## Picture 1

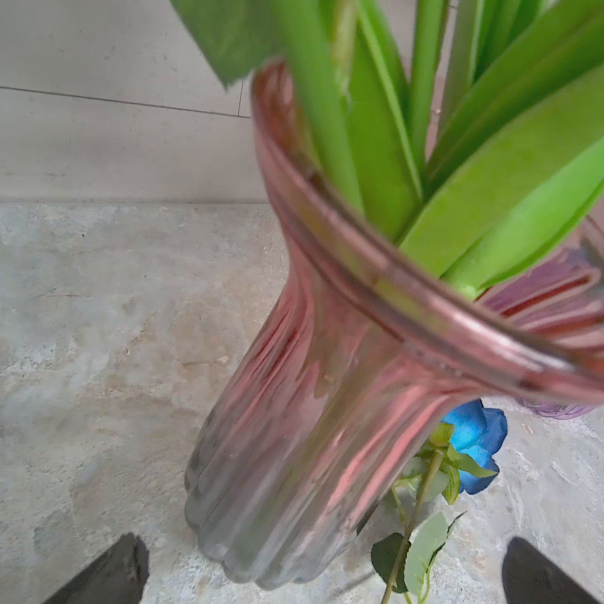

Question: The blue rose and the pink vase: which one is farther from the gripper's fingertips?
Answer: The blue rose

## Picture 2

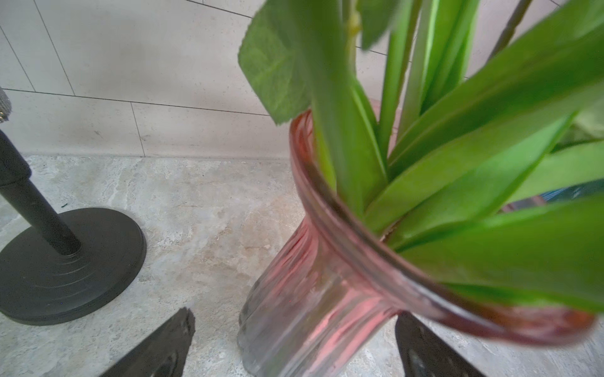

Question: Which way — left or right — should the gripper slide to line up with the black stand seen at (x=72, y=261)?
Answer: Left

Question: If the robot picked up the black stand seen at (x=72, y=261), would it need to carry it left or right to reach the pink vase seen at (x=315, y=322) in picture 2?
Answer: Right

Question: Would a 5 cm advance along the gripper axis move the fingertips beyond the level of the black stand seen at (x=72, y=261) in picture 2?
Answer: No

